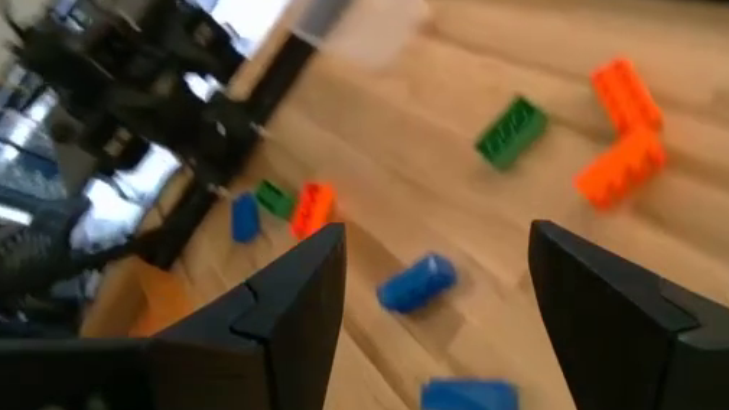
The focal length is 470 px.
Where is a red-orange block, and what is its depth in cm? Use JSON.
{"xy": [631, 159], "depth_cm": 32.5}
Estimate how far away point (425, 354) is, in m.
0.390
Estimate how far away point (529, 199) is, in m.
0.393
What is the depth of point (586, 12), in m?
0.440
